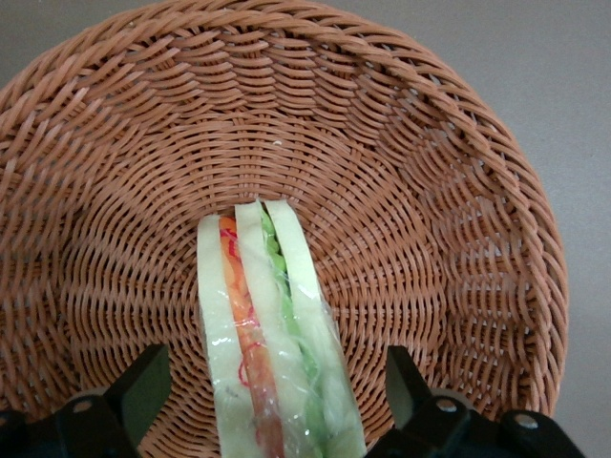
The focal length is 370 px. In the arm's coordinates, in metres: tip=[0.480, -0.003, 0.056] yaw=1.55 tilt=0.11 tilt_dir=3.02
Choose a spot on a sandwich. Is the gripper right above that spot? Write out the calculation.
Sandwich: pixel (271, 325)
Where the gripper would land: (280, 352)
Error right in the picture ≈ -0.003 m
Error up in the picture ≈ 0.016 m
Picture right, in the arm's axes = (cos(yaw), sin(yaw)) = (cos(1.55), sin(1.55)) = (0.021, 1.000)
Picture up, in the arm's axes = (-sin(yaw), cos(yaw)) = (-1.000, 0.021)
Move = error right * picture right + error up * picture up = -0.003 * (0.021, 1.000) + 0.016 * (-1.000, 0.021) = (-0.016, -0.003) m
Goal = tip + move = (0.480, -0.003) + (-0.016, -0.003) = (0.464, -0.006) m
Distance to move = sqrt((-0.016)^2 + (-0.003)^2) = 0.016 m
Lined up (within 0.02 m)? 0.016 < 0.02, so yes
